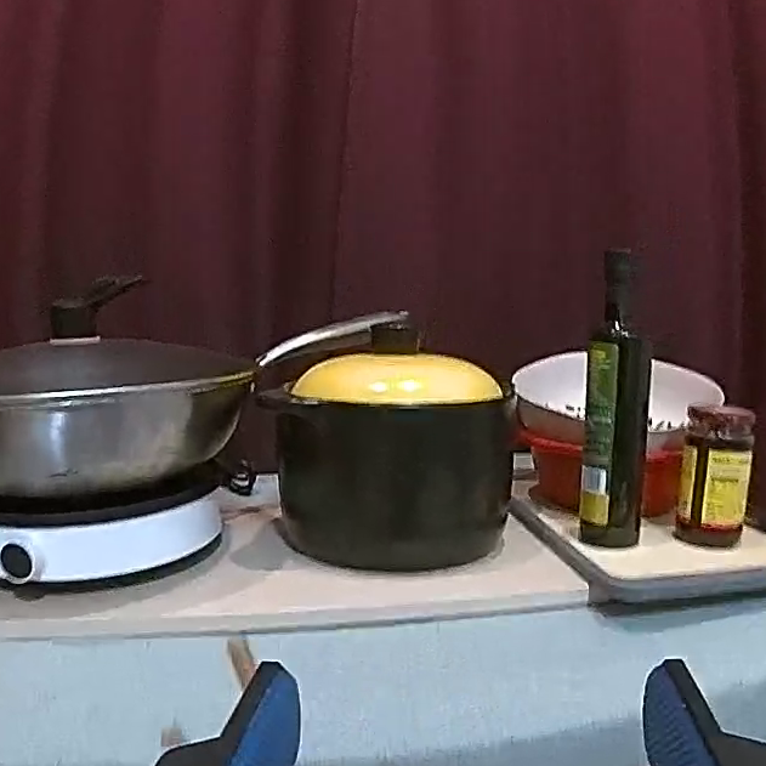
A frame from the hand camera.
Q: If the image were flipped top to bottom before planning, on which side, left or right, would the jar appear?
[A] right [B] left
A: A
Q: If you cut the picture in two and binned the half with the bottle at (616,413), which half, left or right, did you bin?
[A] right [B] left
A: A
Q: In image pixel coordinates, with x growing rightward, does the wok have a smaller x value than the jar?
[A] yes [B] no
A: A
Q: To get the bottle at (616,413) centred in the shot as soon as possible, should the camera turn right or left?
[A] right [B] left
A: A
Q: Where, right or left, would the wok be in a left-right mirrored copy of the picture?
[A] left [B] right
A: B
